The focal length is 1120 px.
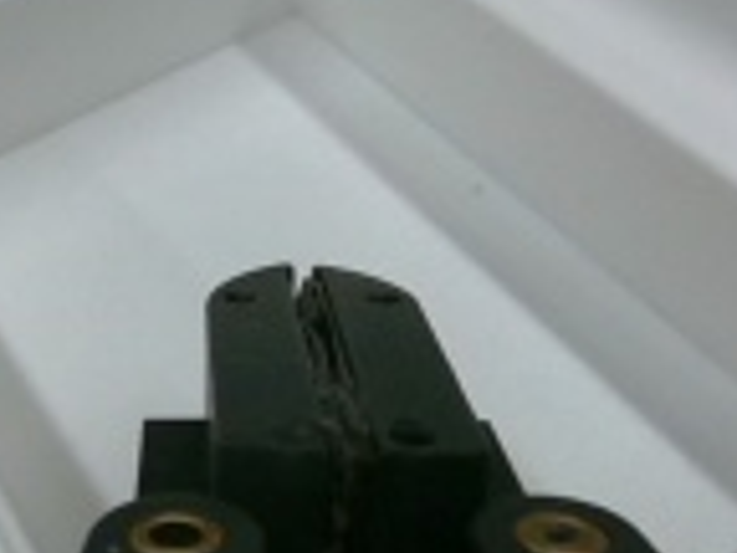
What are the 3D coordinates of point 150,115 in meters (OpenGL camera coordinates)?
(-0.032, 0.023, -0.158)

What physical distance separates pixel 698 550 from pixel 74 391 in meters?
0.063

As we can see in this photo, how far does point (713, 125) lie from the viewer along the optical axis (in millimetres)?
155

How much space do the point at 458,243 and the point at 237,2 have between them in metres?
0.052

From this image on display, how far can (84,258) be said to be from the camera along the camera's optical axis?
13.6cm

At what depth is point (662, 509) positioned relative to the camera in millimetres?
103

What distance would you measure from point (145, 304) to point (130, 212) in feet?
0.060

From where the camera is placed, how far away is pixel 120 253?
5.38 inches

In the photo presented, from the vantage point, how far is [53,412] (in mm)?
115

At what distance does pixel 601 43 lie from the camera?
166 millimetres

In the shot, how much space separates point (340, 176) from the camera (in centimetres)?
14.9

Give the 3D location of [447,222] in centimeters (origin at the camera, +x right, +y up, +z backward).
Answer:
(0.9, 0.7, -14.4)

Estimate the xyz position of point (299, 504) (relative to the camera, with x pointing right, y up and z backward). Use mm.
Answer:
(-5, -15, -74)

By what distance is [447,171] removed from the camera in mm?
152

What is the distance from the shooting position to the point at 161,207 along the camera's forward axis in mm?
144
